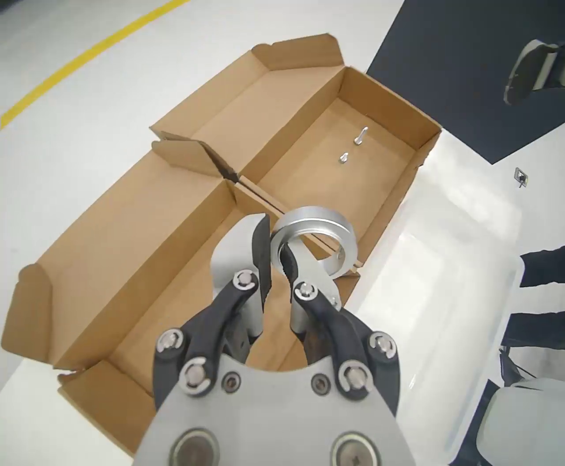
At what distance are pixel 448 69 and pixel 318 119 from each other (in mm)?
803

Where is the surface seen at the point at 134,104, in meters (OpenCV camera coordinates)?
(-0.821, -0.767, 1.175)

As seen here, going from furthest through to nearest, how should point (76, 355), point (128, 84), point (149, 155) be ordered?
1. point (128, 84)
2. point (149, 155)
3. point (76, 355)

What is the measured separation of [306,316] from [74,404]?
11.94 inches

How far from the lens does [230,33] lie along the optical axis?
141.9 cm

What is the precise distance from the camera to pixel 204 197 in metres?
0.29

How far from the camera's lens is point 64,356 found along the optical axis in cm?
22.3

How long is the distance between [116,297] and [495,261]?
638 mm

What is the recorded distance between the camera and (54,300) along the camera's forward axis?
30.3 cm

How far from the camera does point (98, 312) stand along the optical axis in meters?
0.24

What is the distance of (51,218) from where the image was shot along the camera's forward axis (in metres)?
0.97

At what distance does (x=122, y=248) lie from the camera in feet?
0.97

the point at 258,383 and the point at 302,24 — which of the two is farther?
the point at 302,24

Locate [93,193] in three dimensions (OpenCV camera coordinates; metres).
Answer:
(-0.924, -0.219, 1.029)

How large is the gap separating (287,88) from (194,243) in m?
0.34

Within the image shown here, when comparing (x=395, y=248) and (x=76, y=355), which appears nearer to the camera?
(x=76, y=355)

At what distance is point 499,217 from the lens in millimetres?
415
